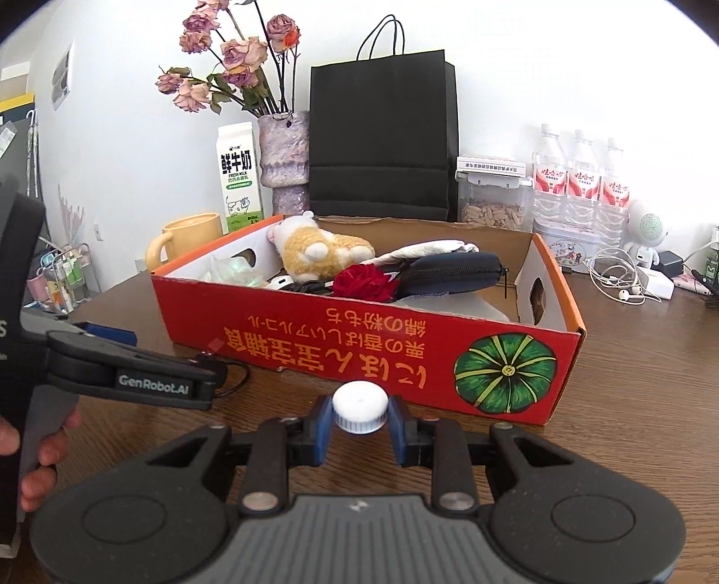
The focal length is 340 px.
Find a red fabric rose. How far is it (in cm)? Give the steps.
Pixel: (360, 282)
Edges: (335, 278), (397, 286)
Size in pixels = sqrt((397 - 335)**2 + (286 - 278)**2) = 63 px
Real size ~ 5.0 cm
Distance from the camera = focal length * real size / size in pixels = 340 * 5.0 / 63 = 27.0 cm
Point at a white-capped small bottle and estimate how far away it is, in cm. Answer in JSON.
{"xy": [583, 175], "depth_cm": 41.4}
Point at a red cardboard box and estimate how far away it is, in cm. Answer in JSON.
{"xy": [448, 361], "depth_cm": 18.3}
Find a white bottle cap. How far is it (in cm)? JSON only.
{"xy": [358, 402], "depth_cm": 14.0}
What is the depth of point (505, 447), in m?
0.076
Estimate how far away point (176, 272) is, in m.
0.275
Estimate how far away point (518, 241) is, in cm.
33.6
